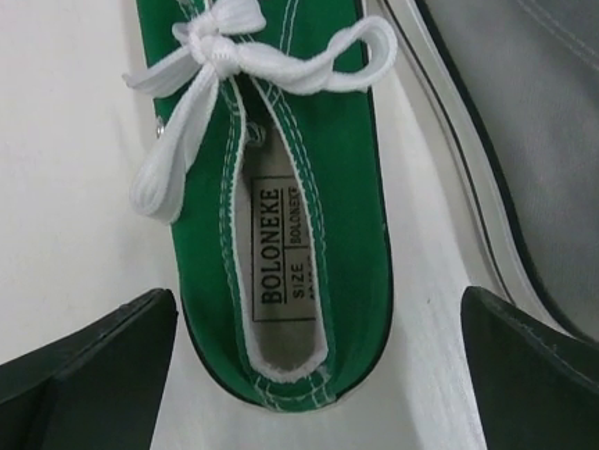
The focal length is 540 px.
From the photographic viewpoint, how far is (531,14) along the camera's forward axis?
0.17 metres

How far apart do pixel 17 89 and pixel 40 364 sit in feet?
0.53

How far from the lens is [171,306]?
145 millimetres

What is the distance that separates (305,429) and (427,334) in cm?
5.3

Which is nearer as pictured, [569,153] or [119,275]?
[569,153]

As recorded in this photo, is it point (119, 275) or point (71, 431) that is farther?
point (119, 275)

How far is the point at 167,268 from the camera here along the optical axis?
7.71 inches

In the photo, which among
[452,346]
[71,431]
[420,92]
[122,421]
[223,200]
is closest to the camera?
[71,431]

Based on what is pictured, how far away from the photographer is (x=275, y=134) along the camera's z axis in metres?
0.15

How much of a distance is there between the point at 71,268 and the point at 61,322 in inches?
0.77

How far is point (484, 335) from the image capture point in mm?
124

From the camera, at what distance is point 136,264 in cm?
19.7

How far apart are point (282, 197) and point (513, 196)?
7.8cm

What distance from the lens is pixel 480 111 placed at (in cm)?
17.9

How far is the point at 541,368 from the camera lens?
3.61 inches

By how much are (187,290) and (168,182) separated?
0.096ft

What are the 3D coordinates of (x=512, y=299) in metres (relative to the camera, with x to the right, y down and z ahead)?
(0.070, 0.025, 0.177)

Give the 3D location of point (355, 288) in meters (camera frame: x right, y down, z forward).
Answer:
(0.015, 0.016, 0.140)

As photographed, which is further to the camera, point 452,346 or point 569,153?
point 452,346

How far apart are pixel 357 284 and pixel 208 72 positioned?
0.211 feet

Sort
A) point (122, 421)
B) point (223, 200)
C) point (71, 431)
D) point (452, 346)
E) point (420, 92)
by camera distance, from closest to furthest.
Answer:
point (71, 431) < point (122, 421) < point (223, 200) < point (452, 346) < point (420, 92)

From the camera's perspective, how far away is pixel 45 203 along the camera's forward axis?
0.20m

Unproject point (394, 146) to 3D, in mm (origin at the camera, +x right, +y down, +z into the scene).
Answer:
(36, -30, 206)
